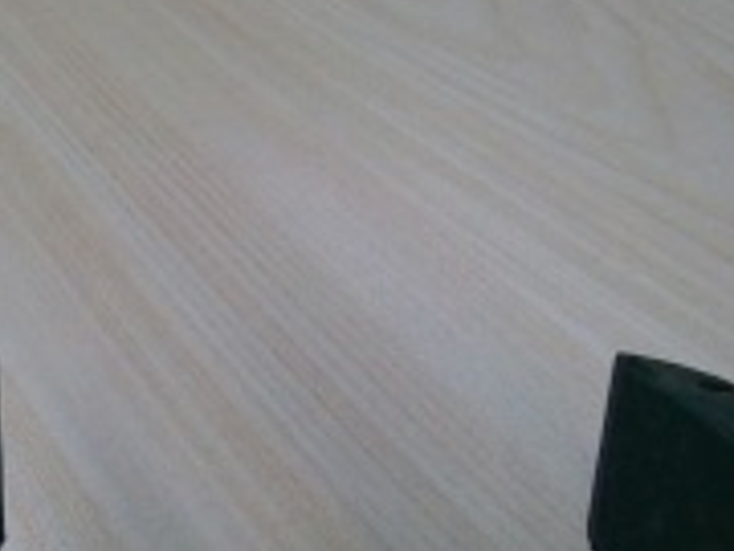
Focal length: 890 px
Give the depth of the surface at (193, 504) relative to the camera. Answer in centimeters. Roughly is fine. 14 cm
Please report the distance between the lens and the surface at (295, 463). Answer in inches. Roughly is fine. 6 in
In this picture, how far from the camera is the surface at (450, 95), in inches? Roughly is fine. 8 in
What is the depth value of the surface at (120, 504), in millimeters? 135 mm
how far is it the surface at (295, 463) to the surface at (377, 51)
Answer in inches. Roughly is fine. 4 in
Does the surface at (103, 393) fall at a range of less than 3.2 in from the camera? nope
